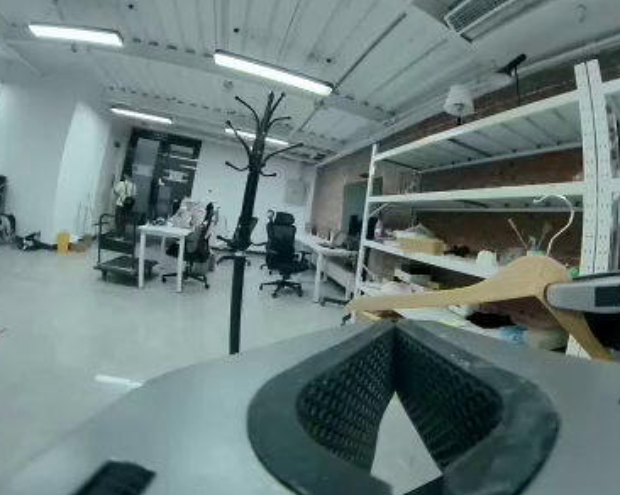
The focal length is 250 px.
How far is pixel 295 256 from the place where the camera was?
14.136 ft

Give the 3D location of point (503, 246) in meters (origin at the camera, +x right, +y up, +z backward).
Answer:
(1.434, -0.048, -1.563)

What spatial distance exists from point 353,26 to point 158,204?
3.314 metres

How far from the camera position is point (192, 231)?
11.596ft

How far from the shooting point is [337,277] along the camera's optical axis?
4447 millimetres

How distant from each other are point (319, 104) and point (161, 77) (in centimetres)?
272.2

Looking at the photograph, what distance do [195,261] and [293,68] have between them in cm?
286.1

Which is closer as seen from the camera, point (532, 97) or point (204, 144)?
point (532, 97)

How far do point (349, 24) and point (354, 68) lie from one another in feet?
2.397

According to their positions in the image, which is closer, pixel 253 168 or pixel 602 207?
pixel 602 207

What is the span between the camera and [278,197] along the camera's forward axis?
6.446m

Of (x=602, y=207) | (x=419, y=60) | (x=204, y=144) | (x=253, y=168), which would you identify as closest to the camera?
(x=602, y=207)

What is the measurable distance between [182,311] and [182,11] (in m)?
3.032

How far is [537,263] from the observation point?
0.205 m

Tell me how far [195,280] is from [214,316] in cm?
135.0

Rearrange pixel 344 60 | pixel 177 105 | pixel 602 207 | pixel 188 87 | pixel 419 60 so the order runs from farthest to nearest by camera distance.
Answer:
pixel 177 105, pixel 188 87, pixel 344 60, pixel 419 60, pixel 602 207

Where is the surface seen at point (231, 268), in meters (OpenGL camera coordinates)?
(-1.500, -0.417, -5.052)

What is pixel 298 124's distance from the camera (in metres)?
4.653

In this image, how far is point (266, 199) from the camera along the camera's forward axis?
20.946 feet

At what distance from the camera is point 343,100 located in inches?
123.09

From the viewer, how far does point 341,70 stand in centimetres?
247.8

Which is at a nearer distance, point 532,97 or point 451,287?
point 532,97

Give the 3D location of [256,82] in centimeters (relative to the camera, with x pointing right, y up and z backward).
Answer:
(-76.3, 198.2, -281.5)
